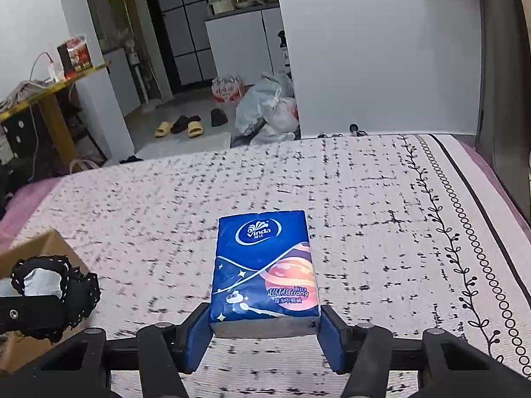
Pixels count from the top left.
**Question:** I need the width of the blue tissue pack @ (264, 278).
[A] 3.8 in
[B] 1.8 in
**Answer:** B

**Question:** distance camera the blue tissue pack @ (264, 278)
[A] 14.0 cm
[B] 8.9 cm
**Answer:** A

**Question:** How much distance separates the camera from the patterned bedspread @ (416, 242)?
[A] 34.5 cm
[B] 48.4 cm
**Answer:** A

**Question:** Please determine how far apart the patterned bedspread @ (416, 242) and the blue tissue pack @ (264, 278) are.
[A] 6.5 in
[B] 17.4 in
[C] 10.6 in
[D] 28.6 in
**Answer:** C

